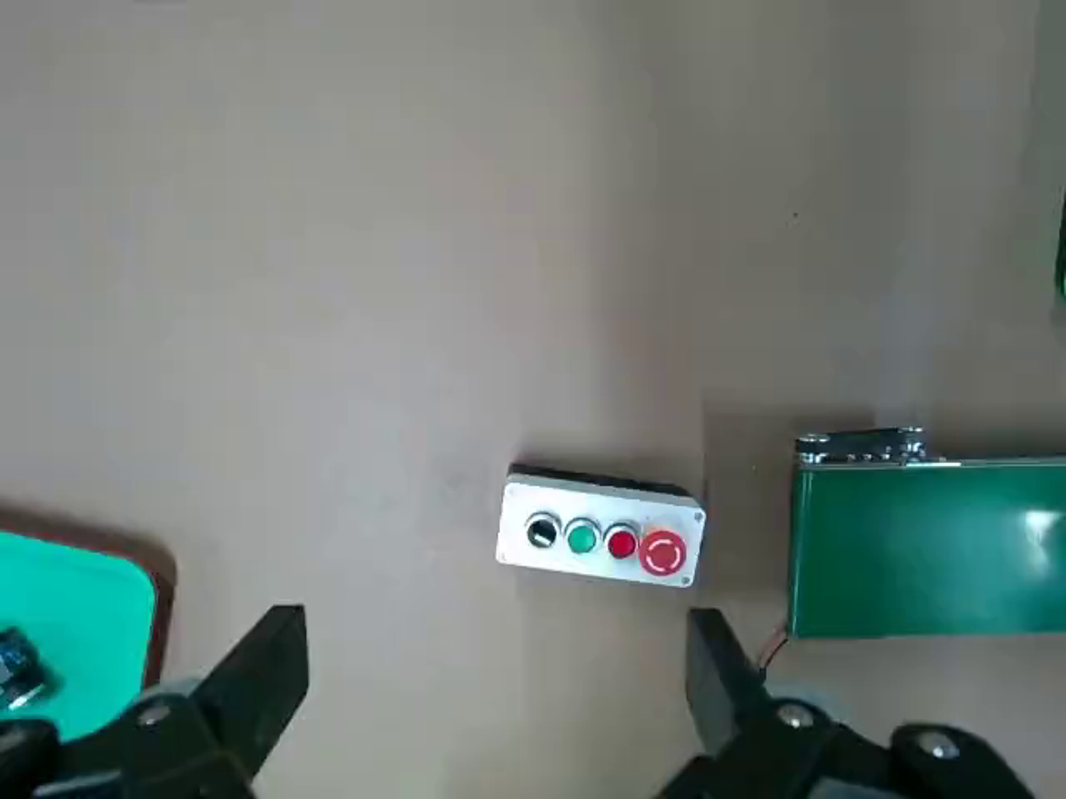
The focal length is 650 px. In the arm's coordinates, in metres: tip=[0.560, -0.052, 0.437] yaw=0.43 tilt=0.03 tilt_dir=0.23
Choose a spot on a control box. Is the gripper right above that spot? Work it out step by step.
Control box: pixel (593, 525)
Going straight down, the gripper lands at: (521, 400)
Error right in the picture ≈ 0.060 m
Error up in the picture ≈ -0.096 m
Picture right, in the arm's axes = (cos(yaw), sin(yaw)) = (cos(0.43), sin(0.43)) = (0.909, 0.417)
Picture up, in the arm's axes = (-sin(yaw), cos(yaw)) = (-0.417, 0.909)
Move = error right · picture right + error up · picture up = 0.060 · (0.909, 0.417) + (-0.096) · (-0.417, 0.909) = (0.095, -0.062) m
Goal = tip + move = (0.560, -0.052) + (0.095, -0.062) = (0.655, -0.114) m
Distance to move = √(0.095² + (-0.062)²) = 0.113 m
Lined up (within 0.02 m)? 0.113 ≥ 0.02, so no
